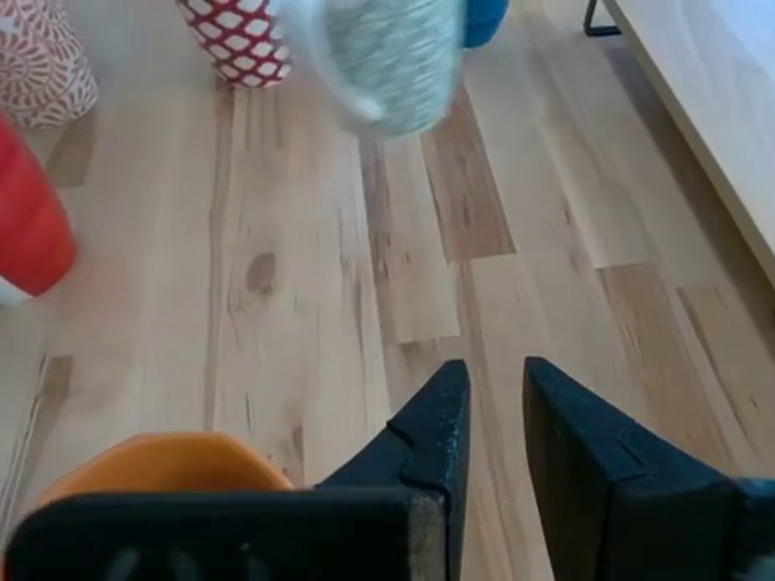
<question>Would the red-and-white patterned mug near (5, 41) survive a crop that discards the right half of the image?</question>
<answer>yes</answer>
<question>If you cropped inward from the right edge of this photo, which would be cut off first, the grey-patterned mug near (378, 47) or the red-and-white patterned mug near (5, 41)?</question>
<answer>the grey-patterned mug</answer>
